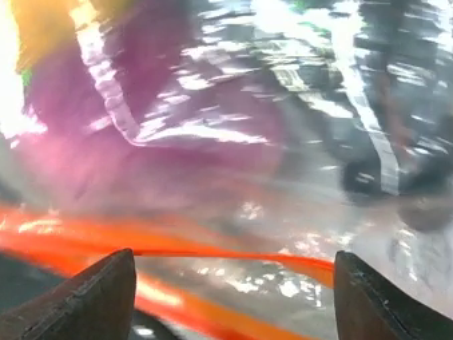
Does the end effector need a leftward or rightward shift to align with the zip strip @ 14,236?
I'd say left.
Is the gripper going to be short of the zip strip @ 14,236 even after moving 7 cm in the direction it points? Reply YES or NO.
NO.
